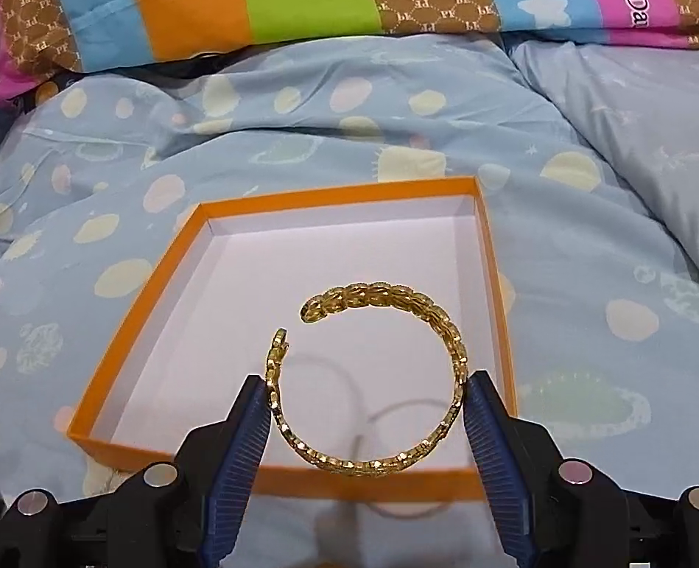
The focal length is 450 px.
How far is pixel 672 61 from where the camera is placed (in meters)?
0.413

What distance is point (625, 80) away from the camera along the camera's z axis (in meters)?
0.374

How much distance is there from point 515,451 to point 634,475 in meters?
0.117

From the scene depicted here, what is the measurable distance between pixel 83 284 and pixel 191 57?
325 mm

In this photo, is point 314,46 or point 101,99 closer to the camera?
point 314,46

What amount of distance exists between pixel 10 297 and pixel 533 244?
0.454m

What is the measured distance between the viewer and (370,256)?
0.293 m

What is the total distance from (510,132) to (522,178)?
0.073 metres

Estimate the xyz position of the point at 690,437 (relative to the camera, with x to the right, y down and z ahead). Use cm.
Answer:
(15.2, 7.0, 15.5)

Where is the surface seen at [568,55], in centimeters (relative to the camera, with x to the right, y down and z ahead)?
(24.9, -26.2, 43.3)

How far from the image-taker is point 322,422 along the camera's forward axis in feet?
0.686

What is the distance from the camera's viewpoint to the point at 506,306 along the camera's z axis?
240 mm

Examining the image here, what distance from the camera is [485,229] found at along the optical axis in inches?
10.16

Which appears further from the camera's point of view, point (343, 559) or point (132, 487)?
point (343, 559)

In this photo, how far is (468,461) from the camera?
0.587ft

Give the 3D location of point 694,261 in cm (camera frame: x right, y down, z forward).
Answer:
(20.9, -1.2, 22.0)

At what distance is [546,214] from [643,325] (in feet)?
0.357

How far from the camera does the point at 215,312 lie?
11.12 inches

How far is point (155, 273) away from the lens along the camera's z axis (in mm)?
279

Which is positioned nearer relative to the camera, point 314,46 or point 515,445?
point 515,445

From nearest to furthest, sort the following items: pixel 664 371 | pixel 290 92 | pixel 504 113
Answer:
pixel 664 371 < pixel 504 113 < pixel 290 92

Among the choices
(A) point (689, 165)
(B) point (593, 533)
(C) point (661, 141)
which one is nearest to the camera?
(B) point (593, 533)

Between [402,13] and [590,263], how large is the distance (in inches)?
14.92
